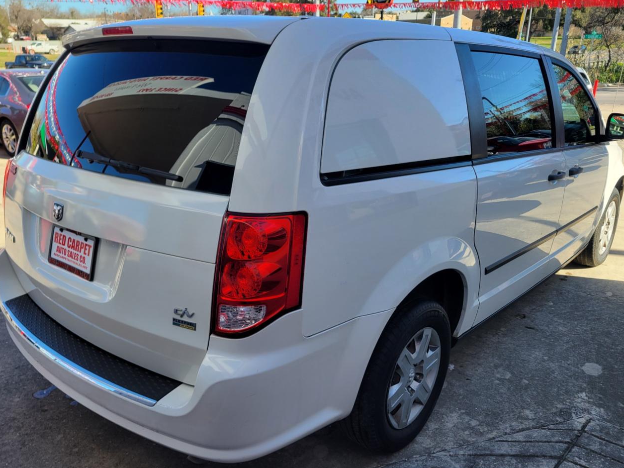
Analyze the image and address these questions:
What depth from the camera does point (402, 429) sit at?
97.5 inches

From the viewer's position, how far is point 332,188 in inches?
74.0

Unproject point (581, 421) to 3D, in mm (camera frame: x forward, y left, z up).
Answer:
(2763, -1378, -958)

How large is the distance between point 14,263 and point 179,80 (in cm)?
135

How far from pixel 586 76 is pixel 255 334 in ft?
43.0

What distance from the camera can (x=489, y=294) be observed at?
303 cm

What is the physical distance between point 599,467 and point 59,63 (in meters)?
3.17

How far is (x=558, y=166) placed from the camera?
3.39 meters

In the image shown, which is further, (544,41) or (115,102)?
(544,41)

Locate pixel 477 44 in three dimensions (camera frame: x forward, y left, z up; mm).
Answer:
(2784, -840, 964)

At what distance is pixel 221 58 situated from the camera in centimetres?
195

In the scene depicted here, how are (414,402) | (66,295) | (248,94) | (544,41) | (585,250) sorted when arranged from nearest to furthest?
(248,94) < (66,295) < (414,402) < (585,250) < (544,41)

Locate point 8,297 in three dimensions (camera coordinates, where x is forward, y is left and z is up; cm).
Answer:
(260, 149, -31)

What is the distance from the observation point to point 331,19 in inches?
83.8

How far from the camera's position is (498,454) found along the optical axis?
8.20 ft

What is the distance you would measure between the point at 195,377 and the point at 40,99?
1.77 meters

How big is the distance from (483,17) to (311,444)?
7336 cm

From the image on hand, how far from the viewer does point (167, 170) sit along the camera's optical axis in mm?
1910

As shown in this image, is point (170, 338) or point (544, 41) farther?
point (544, 41)

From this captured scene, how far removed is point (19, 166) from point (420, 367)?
2104mm

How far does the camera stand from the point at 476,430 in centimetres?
268

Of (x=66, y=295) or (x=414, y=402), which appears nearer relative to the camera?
(x=66, y=295)

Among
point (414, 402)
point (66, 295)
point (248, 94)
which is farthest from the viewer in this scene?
point (414, 402)
